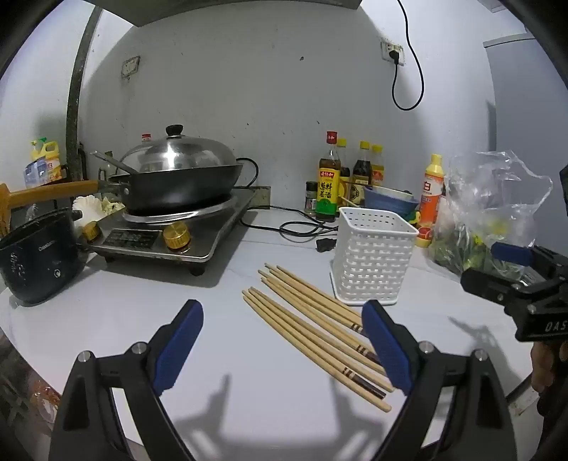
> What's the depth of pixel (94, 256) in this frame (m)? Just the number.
0.380
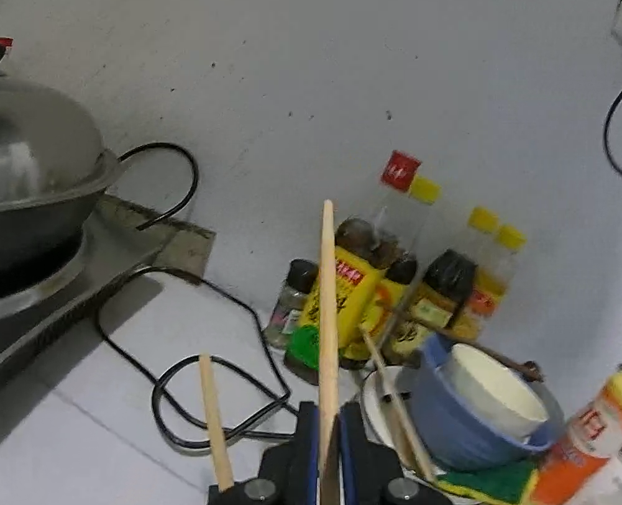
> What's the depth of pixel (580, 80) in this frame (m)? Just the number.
0.381
